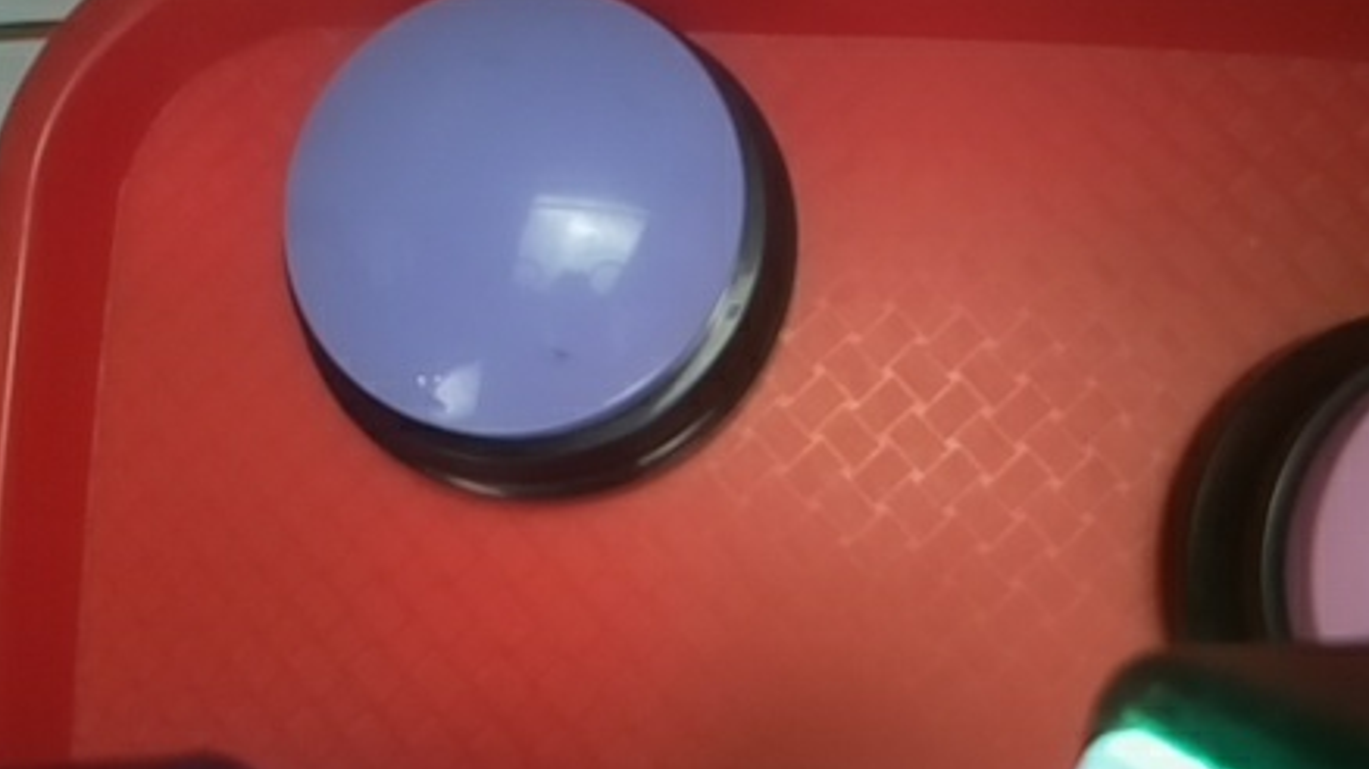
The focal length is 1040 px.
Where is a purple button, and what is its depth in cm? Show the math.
Pixel: (517, 204)
Edges: (288, 250), (745, 174)
Span in the image = sqrt((745 - 288)^2 + (250 - 174)^2) = 463 px
Physical span: about 7.3 cm
Distance from the camera = focal length * physical span / span in the image = 1040 * 7.3 / 463 = 16.4 cm
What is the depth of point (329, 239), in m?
0.161
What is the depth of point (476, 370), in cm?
15.7
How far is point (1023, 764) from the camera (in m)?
0.175
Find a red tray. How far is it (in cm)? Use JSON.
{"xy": [1108, 151], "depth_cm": 18.4}
